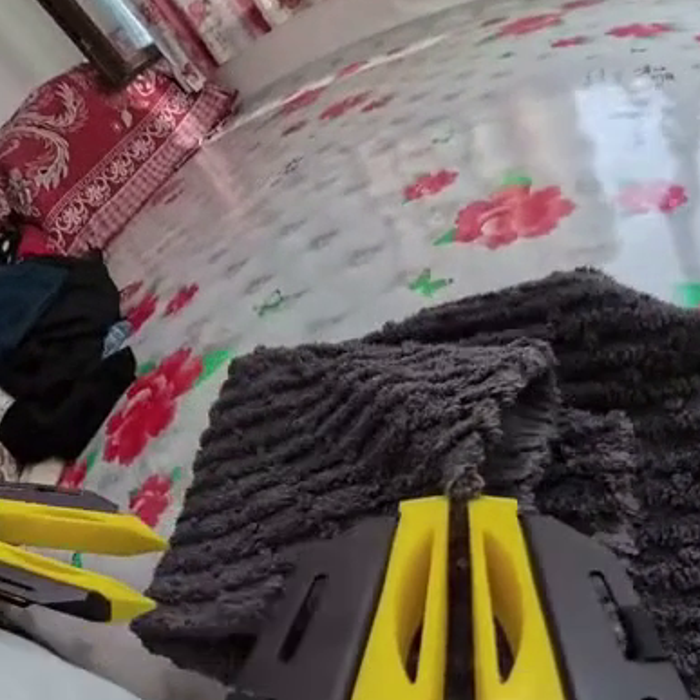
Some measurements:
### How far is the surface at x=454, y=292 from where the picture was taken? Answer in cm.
Maybe 55.6 centimeters.

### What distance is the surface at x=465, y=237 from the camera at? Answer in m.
0.628 meters or so.

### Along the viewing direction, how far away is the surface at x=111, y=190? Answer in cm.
I'd say 187.8 centimeters.

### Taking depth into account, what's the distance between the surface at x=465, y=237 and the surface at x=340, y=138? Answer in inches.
Roughly 27.3 inches in a straight line.

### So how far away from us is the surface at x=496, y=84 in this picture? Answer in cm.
Close to 101.9 centimeters.

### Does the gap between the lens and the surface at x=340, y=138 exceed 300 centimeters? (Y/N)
N

